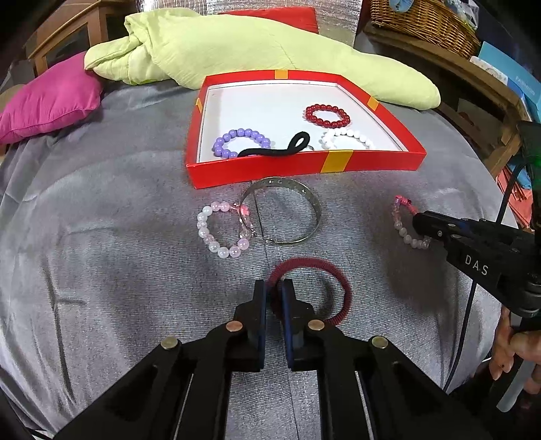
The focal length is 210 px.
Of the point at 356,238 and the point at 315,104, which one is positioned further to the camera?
the point at 315,104

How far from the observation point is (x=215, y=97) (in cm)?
28.0

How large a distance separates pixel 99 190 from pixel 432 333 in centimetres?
34.9

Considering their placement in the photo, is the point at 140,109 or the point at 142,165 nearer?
the point at 142,165

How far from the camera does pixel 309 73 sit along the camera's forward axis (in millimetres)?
307

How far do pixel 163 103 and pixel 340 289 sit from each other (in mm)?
401

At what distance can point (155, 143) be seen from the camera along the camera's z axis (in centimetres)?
21.5

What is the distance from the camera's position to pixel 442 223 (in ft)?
0.417

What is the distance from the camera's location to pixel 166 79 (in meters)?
0.300

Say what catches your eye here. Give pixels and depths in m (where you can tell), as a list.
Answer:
- silver bangle (315, 205)
- red tray (388, 161): 0.187 m
- black elastic (271, 151): 0.158 m
- maroon hair band (332, 276)

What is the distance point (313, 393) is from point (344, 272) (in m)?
0.085

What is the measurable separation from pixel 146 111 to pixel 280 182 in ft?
1.024

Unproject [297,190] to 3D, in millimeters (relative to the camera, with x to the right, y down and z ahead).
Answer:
(23, -35, 173)

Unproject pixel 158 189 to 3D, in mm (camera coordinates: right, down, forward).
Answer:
(-106, -41, 174)

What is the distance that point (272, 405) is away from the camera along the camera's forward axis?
0.305 feet

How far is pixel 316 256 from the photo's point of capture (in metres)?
0.143

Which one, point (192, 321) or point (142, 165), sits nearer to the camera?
point (192, 321)

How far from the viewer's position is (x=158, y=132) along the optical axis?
0.230 m
